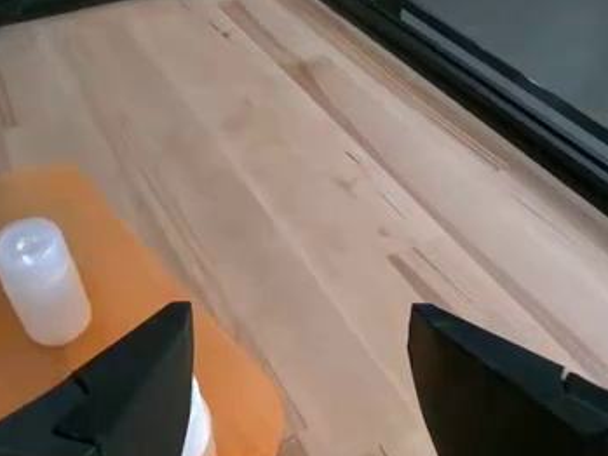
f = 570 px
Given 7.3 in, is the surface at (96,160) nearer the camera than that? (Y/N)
N
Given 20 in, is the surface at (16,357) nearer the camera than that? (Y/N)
Y
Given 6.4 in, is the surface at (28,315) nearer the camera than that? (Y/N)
N
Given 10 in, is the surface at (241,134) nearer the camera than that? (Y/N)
N
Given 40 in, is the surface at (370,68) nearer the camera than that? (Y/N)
Y
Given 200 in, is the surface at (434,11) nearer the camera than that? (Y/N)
Y
